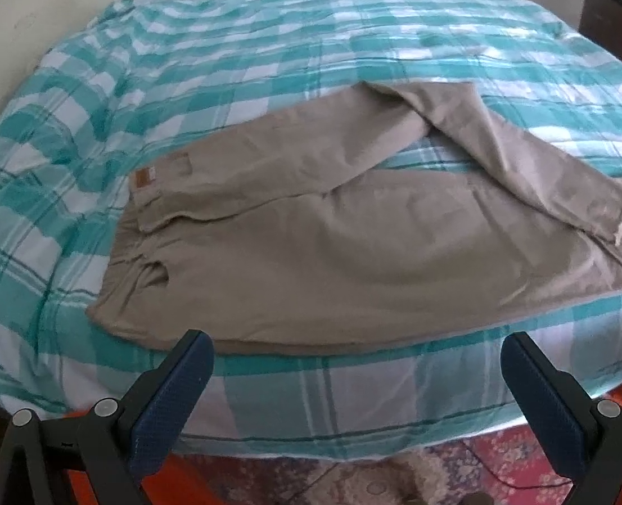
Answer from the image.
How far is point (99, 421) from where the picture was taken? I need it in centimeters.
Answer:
approximately 6.7 centimetres
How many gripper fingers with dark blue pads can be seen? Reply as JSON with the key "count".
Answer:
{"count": 2}
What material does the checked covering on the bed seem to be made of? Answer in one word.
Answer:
Fabric
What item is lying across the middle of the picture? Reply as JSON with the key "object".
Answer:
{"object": "trousers"}
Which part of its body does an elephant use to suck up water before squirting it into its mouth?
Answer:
An elephant uses its trunk.
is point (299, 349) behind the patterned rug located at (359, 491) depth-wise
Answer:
no
